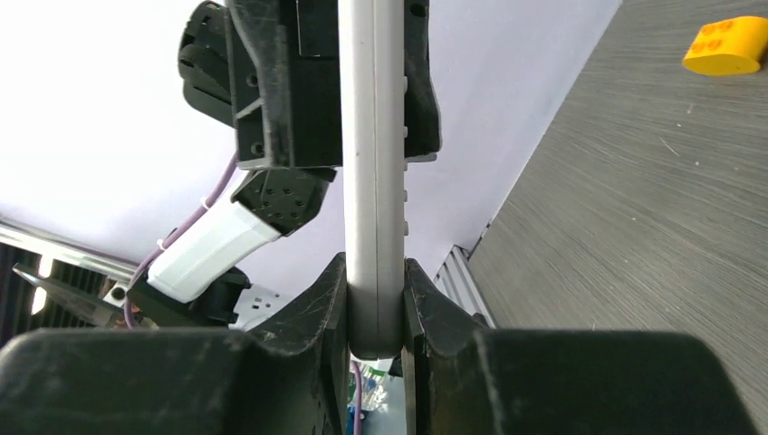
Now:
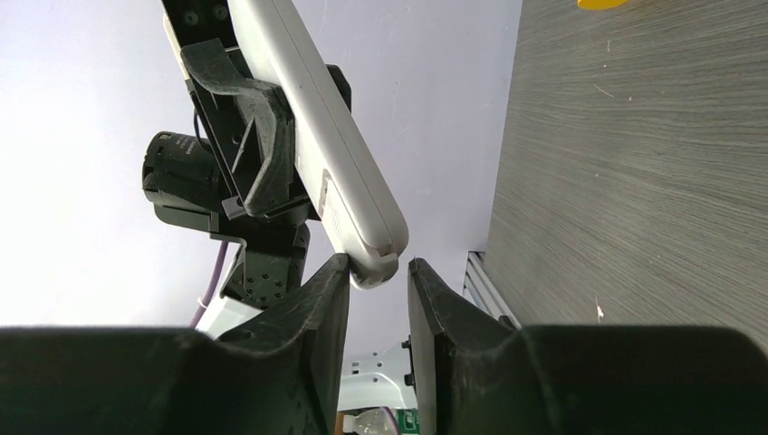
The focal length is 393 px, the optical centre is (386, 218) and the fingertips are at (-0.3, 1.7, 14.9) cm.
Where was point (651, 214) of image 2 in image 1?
[683, 269]
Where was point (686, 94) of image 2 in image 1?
[761, 178]
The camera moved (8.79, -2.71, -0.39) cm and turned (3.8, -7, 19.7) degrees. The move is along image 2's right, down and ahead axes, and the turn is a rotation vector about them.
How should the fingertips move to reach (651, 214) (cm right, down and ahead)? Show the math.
Match in image 1: (683, 269)
Lens distortion: small
Corrected for the turn = (683, 269) rotated by (-3.8, 7, -19.7) degrees = (771, 178)
Parallax in x = 771 − 651 = 120 px
Pixels from centre = 771 − 386 = 385 px
Depth = (focal length × move right − pixels from centre × move ahead) / parallax = (393 × 8.79 − 385 × (-0.39)) / 120 = (3454.47 − (-150.15)) / 120 = 3604.62 / 120 = 30.0 cm
Right of the camera ≈ 20.5 cm
Down from the camera ≈ -0.3 cm
Offset = (right, down, depth) − fingertips = (20.5, -0.3, 30.0) − (-0.3, 1.7, 14.9) = (20.8, -2.0, 15.1) cm
Between the fingers? no
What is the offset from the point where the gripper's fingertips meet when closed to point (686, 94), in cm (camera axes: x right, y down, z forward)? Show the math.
Match in image 1: (761, 178)
Lens distortion: small
Corrected for the turn = (761, 178) rotated by (-3.8, 7, -19.7) degrees = (819, 53)
Parallax in x = 819 − 686 = 133 px
Pixels from centre = 819 − 386 = 433 px
Depth = (focal length × move right − pixels from centre × move ahead) / parallax = (393 × 8.79 − 433 × (-0.39)) / 133 = (3454.47 − (-168.87)) / 133 = 3623.34 / 133 = 27.2 cm
Right of the camera ≈ 21.1 cm
Down from the camera ≈ -8.7 cm
Offset = (right, down, depth) − fingertips = (21.1, -8.7, 27.2) − (-0.3, 1.7, 14.9) = (21.4, -10.4, 12.3) cm
Between the fingers? no
